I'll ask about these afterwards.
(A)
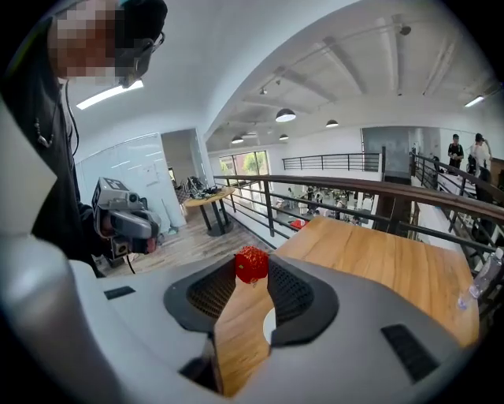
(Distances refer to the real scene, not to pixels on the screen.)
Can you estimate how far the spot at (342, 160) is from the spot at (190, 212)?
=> 6.38 meters
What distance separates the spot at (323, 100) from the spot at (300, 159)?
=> 3.28 meters
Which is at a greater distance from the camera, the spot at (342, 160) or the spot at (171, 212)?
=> The spot at (342, 160)
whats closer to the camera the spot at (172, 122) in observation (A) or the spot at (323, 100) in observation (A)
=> The spot at (172, 122) in observation (A)
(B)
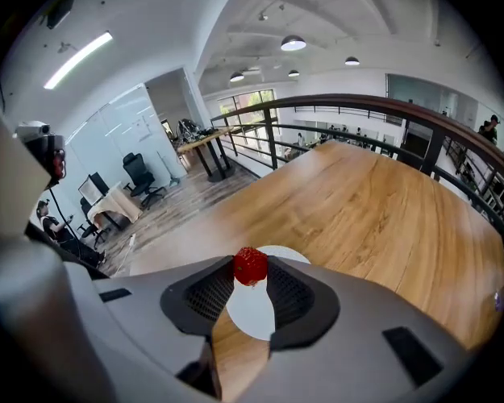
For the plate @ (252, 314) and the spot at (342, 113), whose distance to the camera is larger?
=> The spot at (342, 113)
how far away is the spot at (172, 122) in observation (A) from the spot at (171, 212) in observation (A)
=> 2.07 meters
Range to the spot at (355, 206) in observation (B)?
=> 0.32 meters
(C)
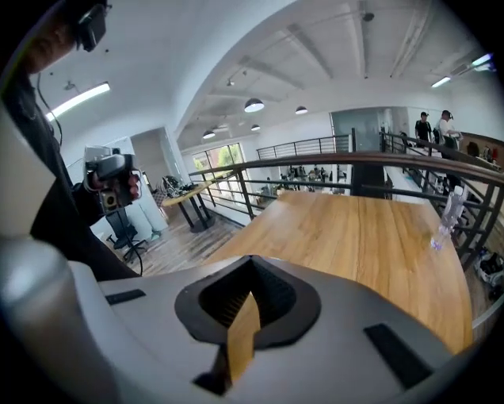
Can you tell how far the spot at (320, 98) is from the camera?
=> 3.56 meters
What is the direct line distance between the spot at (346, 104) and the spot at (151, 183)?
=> 8.09 meters
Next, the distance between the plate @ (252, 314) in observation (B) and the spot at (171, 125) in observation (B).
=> 5.42 meters
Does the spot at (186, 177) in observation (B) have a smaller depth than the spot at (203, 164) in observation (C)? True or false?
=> True
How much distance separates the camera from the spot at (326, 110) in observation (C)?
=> 3.70 meters
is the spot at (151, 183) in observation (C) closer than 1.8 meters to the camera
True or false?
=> False
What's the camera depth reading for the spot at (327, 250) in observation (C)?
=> 0.37 meters
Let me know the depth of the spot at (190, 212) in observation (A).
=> 3.51 meters
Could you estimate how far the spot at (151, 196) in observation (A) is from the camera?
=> 2.18 meters
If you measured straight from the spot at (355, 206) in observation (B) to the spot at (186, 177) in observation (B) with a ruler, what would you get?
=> 3.04 meters
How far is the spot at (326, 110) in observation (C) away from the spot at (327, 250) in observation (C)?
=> 5.84 meters
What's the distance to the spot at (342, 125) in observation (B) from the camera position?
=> 4.02 meters
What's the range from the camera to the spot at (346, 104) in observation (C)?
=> 3.10 meters
